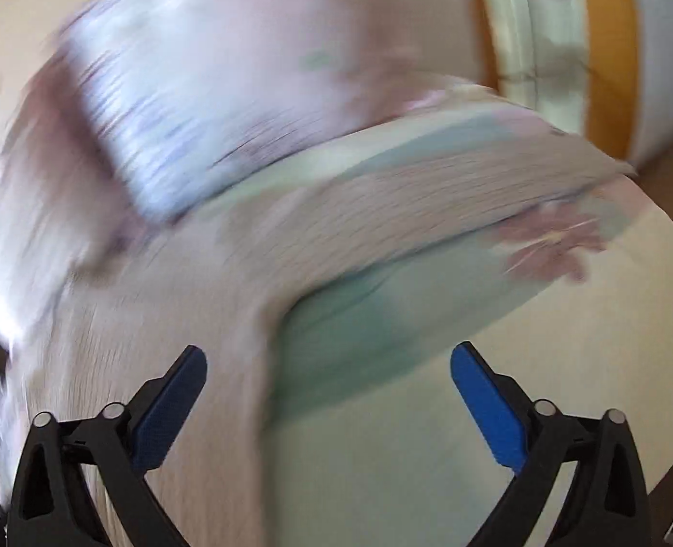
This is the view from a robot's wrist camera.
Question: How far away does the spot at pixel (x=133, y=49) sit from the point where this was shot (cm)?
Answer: approx. 21 centimetres

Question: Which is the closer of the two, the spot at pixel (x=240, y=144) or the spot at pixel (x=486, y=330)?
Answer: the spot at pixel (x=486, y=330)

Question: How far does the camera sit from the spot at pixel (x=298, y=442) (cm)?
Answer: approx. 14 centimetres

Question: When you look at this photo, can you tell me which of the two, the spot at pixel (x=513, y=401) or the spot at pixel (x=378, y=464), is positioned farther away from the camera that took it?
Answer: the spot at pixel (x=378, y=464)

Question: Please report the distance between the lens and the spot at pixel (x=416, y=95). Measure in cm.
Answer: approx. 35 centimetres

